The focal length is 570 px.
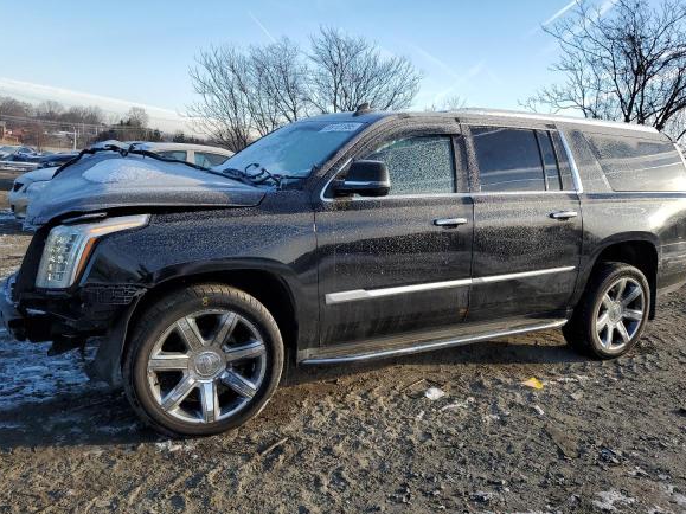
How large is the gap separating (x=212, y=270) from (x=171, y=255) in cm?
24

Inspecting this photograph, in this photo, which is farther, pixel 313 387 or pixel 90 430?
pixel 313 387

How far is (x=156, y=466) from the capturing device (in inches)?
113

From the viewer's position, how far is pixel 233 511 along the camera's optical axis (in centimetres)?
252

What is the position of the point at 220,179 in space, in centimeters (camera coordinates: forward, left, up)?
(365, 78, 49)

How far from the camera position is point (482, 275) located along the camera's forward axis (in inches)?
153

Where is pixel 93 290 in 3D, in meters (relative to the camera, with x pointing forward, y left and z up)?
(2.86, 1.24, -0.17)

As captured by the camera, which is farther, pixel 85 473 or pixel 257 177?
pixel 257 177

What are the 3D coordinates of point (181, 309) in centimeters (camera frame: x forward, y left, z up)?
(302, 85, -28)

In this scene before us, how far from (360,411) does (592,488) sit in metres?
1.39

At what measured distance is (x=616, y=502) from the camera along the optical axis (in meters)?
2.63

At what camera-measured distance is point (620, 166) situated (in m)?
4.67

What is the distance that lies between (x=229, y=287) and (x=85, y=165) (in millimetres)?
1397

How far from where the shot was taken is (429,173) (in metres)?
3.78

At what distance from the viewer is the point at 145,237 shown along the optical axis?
292 centimetres

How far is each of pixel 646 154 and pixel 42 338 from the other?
4796 millimetres

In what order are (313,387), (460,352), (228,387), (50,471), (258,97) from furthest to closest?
1. (258,97)
2. (460,352)
3. (313,387)
4. (228,387)
5. (50,471)

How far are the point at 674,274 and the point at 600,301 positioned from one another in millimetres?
995

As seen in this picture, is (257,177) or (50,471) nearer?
(50,471)

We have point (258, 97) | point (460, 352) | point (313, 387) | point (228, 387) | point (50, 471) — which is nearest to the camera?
point (50, 471)

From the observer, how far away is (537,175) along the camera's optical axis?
4239mm

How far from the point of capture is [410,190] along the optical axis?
368 cm

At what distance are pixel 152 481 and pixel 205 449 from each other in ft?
1.20
